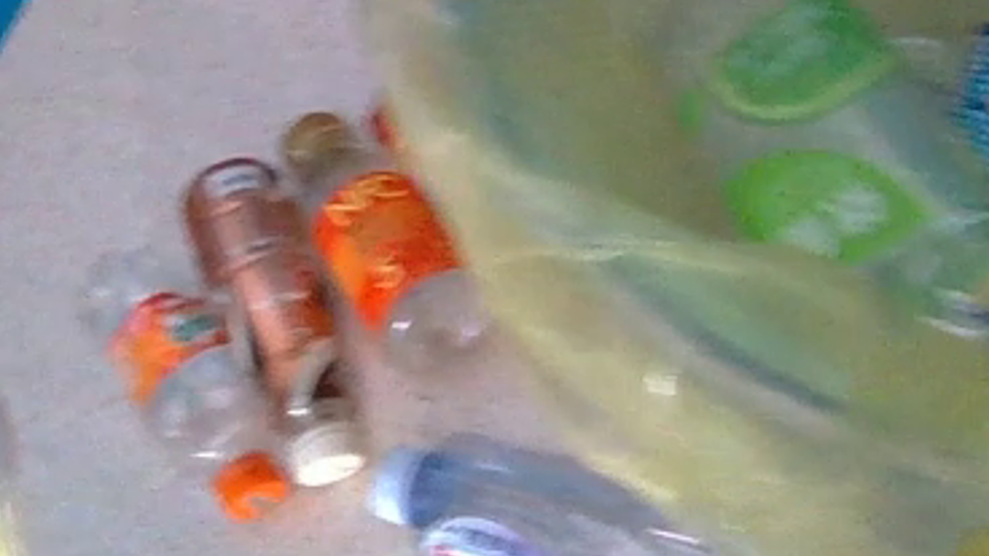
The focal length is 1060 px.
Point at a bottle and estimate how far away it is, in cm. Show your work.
Pixel: (167, 342)
Opposite edges: (143, 410), (233, 357)
Apparent size = √((233 - 143)² + (410 - 357)²) = 104 px
True size ≈ 5.1 cm
Depth = focal length · true size / apparent size = 1060 · 5.1 / 104 = 52.0 cm
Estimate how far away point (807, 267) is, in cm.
16.2
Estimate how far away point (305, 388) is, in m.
0.49
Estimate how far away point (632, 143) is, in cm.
28.4
